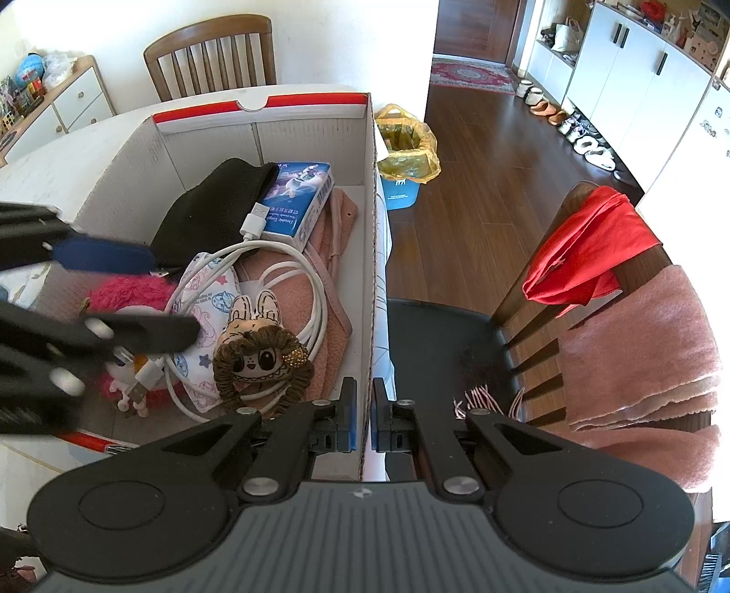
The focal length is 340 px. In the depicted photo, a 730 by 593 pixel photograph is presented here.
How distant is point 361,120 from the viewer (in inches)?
10.27

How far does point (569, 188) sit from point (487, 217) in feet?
2.022

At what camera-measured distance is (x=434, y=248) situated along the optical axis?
1.207 meters

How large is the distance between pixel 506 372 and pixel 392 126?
3.214ft

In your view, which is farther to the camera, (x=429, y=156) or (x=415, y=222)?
(x=415, y=222)

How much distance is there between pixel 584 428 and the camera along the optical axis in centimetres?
34.0

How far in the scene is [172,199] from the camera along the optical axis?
0.995ft

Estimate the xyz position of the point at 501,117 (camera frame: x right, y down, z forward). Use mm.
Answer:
(845, -1147, 1748)

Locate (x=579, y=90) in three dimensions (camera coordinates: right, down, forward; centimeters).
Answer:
(139.3, -138.3, 154.6)

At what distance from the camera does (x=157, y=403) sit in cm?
19.9

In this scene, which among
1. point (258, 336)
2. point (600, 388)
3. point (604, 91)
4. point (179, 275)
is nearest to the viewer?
point (258, 336)

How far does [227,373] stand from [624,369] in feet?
1.241

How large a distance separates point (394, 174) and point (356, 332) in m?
0.960

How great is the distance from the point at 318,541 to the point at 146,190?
32.0cm

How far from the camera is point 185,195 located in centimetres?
24.8

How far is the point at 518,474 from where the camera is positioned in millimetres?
56

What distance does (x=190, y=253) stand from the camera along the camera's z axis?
0.224 metres

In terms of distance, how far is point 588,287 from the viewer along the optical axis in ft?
1.198

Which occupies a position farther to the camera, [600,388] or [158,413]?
[600,388]

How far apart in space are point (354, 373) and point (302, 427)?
0.501ft

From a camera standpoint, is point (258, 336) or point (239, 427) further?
point (258, 336)

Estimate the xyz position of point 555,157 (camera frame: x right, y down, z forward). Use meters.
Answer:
(1.084, -0.826, 1.574)

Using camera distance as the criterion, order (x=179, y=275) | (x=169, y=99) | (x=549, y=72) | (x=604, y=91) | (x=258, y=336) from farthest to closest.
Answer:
(x=549, y=72) > (x=604, y=91) > (x=169, y=99) > (x=179, y=275) > (x=258, y=336)
